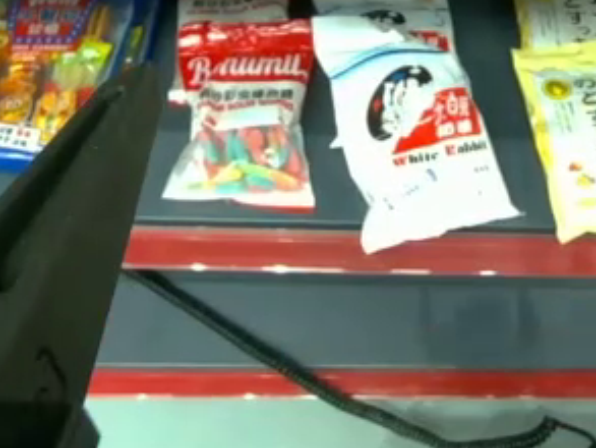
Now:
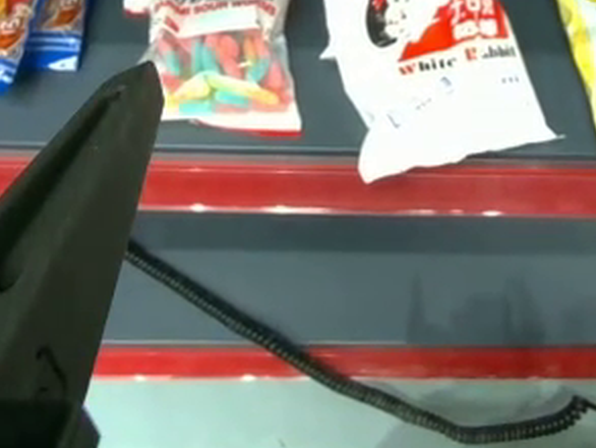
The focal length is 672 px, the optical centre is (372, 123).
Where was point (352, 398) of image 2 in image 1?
[353, 414]
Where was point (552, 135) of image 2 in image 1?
[515, 212]
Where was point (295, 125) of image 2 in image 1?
[310, 202]
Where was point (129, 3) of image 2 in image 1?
[172, 95]
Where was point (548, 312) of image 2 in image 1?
[524, 340]
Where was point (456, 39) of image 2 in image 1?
[439, 137]
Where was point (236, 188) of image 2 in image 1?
[263, 254]
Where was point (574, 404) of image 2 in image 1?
[545, 422]
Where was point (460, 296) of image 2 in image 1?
[448, 325]
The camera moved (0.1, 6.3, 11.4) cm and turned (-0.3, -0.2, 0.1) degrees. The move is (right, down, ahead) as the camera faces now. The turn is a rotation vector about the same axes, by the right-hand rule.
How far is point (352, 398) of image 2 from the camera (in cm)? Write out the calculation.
Same point in image 1: (353, 414)
Lens distortion: small
With the camera's turn undone = (353, 414) rotated by (0.3, 0.2, -0.1) degrees = (356, 410)
Disparity in y = 410 - 398 = 12 px
Pixels from centre = 410 - 123 = 287 px
Depth = (focal length * move down - pixels from centre * move ahead) / disparity = (672 * 6.3 - 287 * 11.4) / 12 = (4233.6 - 3271.8) / 12 = 961.8 / 12 = 80.1 cm
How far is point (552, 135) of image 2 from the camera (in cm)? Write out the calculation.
Same point in image 1: (515, 212)
Lens distortion: small
With the camera's turn undone = (515, 212) rotated by (0.3, 0.2, -0.1) degrees = (518, 208)
Disparity in y = 208 - 135 = 73 px
Pixels from centre = 208 - 123 = 85 px
Depth = (focal length * move down - pixels from centre * move ahead) / disparity = (672 * 6.3 - 85 * 11.4) / 73 = (4233.6 - 969) / 73 = 3264.6 / 73 = 44.7 cm
